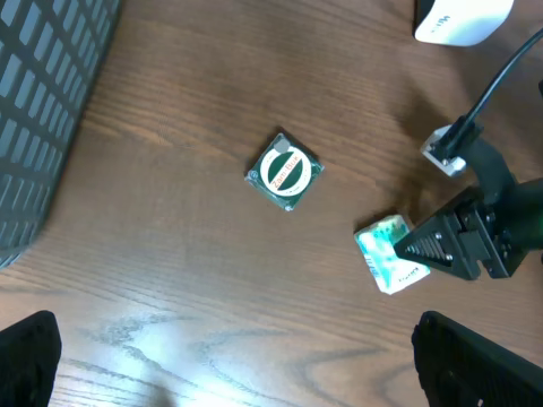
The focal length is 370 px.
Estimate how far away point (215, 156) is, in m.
0.43
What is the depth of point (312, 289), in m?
0.42
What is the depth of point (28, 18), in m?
0.22
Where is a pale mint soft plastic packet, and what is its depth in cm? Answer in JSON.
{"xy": [397, 273], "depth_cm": 40.1}
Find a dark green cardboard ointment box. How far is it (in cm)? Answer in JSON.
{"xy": [282, 175], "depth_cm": 40.4}
